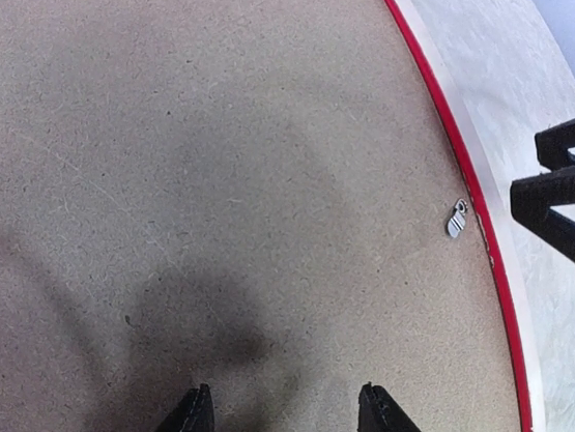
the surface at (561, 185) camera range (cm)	10
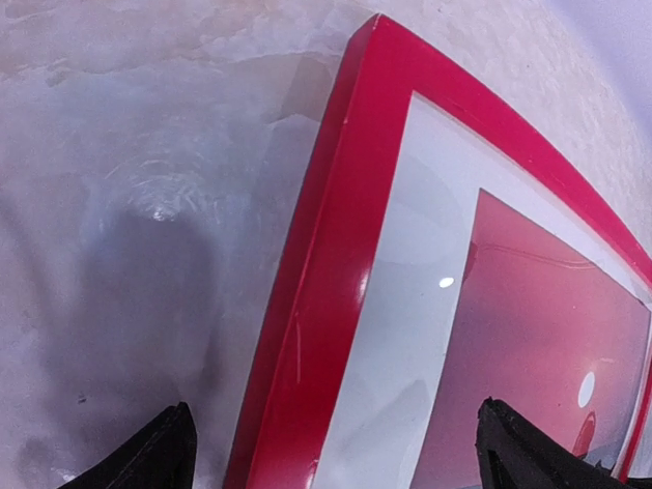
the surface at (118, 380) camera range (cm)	9
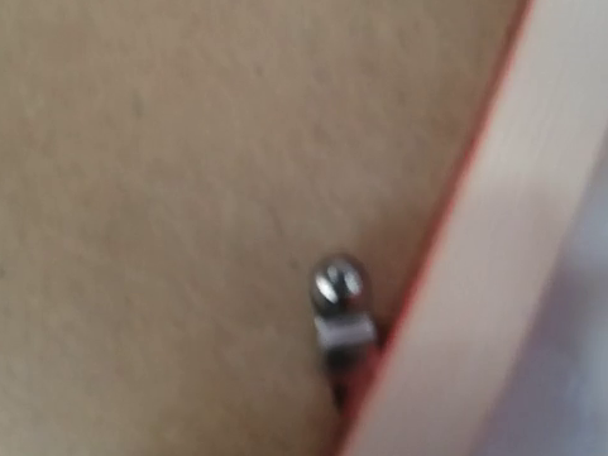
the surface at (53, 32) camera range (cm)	9
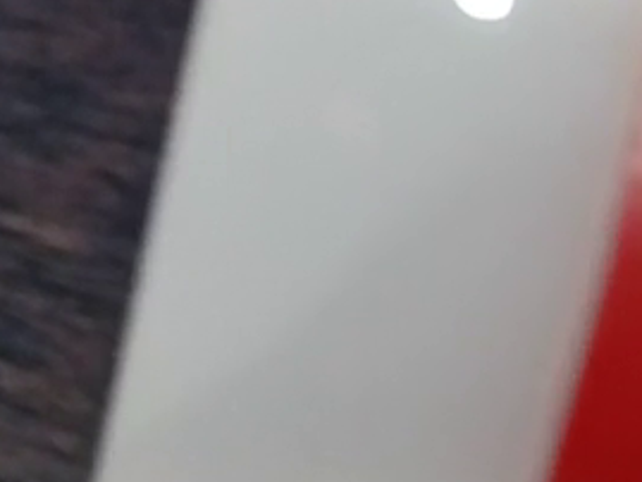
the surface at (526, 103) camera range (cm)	11
